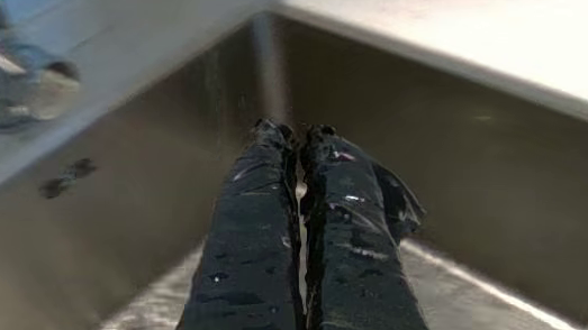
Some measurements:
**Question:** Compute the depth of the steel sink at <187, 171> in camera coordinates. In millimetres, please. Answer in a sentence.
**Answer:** From the viewpoint of this photo, the steel sink at <187, 171> is 690 mm away.

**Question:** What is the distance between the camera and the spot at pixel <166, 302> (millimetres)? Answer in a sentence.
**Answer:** The distance from the camera to the spot at pixel <166, 302> is 695 mm.

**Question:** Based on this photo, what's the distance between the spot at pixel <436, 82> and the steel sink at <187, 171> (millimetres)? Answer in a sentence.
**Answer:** The straight-line distance between the spot at pixel <436, 82> and the steel sink at <187, 171> is 240 mm.

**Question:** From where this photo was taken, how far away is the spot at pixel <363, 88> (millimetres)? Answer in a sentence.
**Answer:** The spot at pixel <363, 88> has a depth from the camera of 669 mm.

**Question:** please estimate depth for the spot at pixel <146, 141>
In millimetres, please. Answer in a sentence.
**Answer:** Relative to the camera, the spot at pixel <146, 141> sits at a depth of 638 mm.

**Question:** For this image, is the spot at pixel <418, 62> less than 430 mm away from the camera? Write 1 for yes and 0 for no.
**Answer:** 0

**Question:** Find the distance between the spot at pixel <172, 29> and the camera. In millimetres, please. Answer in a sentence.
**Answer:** The camera depth at the spot at pixel <172, 29> is 669 mm.

